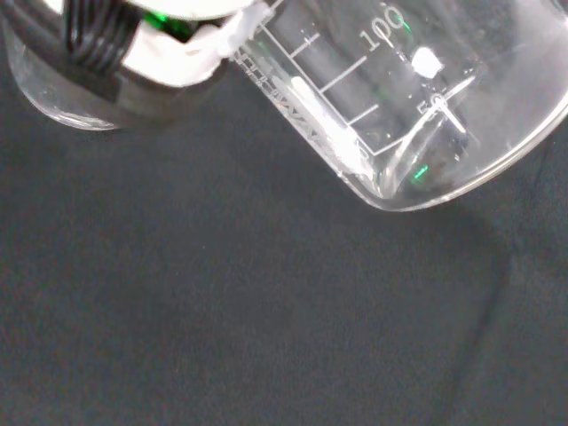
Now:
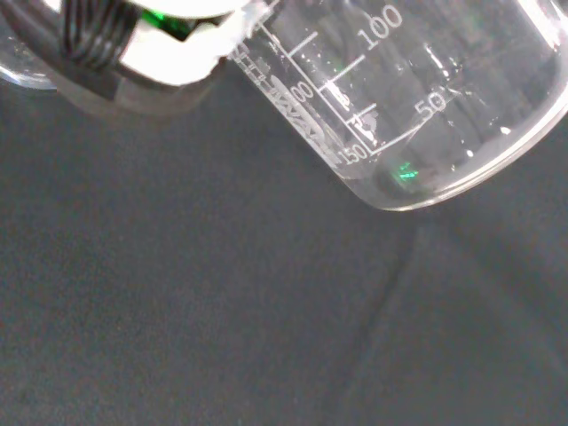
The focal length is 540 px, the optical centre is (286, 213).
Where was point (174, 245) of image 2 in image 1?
[233, 280]
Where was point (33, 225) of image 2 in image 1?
[88, 262]
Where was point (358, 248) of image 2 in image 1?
[439, 282]
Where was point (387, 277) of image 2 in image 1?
[478, 316]
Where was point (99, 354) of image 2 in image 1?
[157, 399]
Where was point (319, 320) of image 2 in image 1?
[400, 365]
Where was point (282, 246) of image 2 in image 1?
[351, 281]
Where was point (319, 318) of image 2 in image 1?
[401, 362]
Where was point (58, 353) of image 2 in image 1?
[113, 397]
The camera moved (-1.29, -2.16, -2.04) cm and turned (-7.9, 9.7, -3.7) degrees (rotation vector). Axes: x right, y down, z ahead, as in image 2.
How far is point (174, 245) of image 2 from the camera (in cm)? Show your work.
In image 1: (233, 280)
Lens distortion: small
Without the rotation = (233, 280) rotated by (7.9, -9.7, 3.7) degrees = (137, 199)
Disparity in y = 199 - 245 = -46 px
Pixels from centre = 199 - 213 = -14 px
Depth = (focal length · move down - pixels from centre · move ahead) / disparity = (540 · (-2.16) - (-14) · (-2.04)) / (-46) = (-1166.4 - 28.56) / (-46) = -1194.96 / (-46) = 26.0 cm
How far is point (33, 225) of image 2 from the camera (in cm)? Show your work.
In image 1: (88, 262)
Lens distortion: small
Without the rotation = (88, 262) rotated by (7.9, -9.7, 3.7) degrees = (-24, 171)
Disparity in x = -24 - 33 = -57 px
Pixels from centre = -24 - 286 = -310 px
Depth = (focal length · move right - pixels from centre · move ahead) / disparity = (540 · (-1.29) - (-310) · (-2.04)) / (-57) = (-696.6 - 632.4) / (-57) = -1329 / (-57) = 23.3 cm
